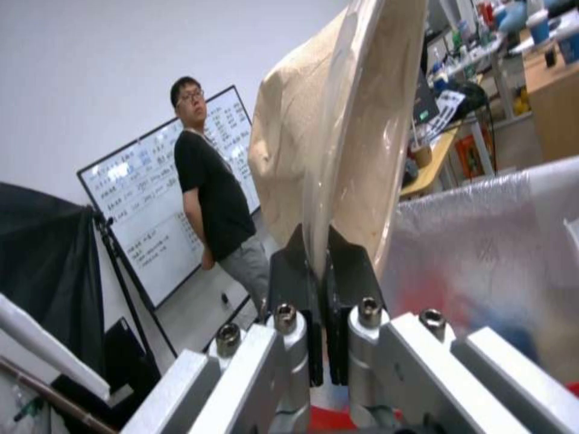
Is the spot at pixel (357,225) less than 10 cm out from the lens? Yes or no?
no
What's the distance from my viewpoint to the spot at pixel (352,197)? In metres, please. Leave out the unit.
0.180
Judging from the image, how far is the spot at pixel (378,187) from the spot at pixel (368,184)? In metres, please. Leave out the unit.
0.007
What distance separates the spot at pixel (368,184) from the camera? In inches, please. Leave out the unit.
7.2
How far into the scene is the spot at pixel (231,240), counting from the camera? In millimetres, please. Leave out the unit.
1661
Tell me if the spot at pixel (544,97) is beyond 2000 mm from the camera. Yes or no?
no
